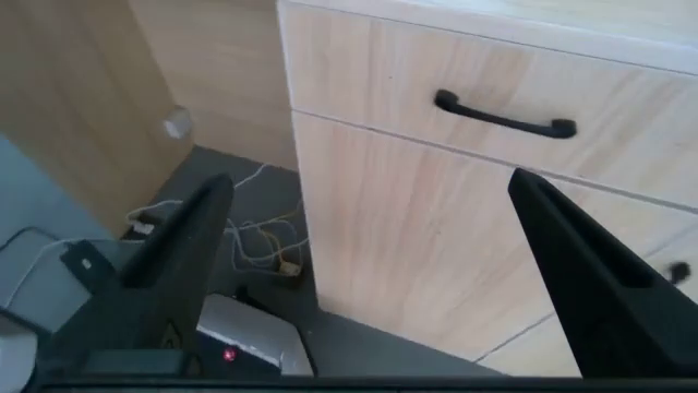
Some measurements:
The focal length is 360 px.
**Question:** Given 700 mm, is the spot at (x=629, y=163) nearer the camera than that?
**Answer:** yes

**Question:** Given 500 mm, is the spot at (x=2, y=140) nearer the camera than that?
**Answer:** no

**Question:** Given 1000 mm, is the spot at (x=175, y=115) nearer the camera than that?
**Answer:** no

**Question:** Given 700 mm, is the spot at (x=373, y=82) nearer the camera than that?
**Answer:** yes

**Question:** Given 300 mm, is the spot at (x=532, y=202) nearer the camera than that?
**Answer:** yes

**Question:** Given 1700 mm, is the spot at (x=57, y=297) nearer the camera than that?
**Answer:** yes

